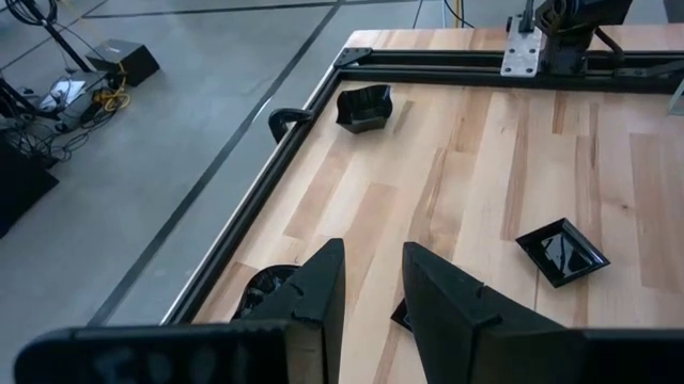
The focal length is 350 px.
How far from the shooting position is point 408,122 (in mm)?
547

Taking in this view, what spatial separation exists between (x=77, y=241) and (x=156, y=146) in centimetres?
71.2

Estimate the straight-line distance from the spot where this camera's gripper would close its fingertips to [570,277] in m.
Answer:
0.322

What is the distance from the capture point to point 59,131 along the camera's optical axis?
2.469 m

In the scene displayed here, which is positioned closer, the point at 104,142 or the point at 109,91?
the point at 104,142

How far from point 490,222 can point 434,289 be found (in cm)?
36.5

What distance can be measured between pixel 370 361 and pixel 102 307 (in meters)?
1.632

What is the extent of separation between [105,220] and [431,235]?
6.649 feet

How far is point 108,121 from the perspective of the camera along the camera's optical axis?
8.314 ft

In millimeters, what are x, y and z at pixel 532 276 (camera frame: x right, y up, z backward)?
(196, -86, -359)

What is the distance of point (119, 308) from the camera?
58.34 inches

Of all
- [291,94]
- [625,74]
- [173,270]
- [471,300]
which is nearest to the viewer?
[471,300]

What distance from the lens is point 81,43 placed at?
2.980 meters

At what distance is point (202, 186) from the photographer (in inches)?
73.28

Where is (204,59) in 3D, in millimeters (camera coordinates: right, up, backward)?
(-1148, 1113, -2814)

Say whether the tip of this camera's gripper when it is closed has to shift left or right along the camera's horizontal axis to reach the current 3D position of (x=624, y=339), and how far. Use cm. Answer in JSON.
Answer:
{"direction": "right", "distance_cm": 1.9}

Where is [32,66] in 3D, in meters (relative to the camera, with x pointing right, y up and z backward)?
(-2.820, 1.161, -3.095)

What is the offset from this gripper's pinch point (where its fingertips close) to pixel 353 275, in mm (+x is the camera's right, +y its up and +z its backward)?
(0, -76, -296)

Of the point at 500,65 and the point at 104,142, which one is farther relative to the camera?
the point at 104,142

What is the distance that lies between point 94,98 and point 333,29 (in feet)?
6.217

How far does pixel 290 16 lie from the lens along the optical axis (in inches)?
116.32

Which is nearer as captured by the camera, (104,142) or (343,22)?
(104,142)

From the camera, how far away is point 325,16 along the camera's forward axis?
2.804 metres

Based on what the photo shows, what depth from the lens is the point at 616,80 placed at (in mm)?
483

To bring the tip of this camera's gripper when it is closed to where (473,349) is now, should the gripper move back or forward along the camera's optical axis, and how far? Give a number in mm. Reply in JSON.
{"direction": "back", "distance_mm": 49}

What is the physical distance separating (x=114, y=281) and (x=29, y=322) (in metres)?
0.404

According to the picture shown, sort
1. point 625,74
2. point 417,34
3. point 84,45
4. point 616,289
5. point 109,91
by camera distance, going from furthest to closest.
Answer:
1. point 84,45
2. point 109,91
3. point 417,34
4. point 625,74
5. point 616,289
